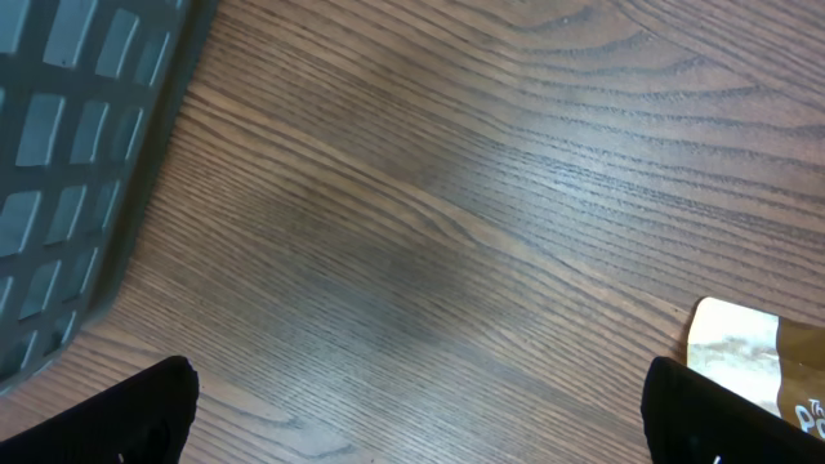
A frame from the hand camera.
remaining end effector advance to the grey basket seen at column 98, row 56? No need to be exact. about 10cm
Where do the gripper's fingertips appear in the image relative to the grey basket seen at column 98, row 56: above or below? below
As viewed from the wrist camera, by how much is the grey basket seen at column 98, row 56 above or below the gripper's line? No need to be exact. up by 6cm
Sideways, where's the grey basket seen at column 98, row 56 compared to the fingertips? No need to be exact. left by 12cm
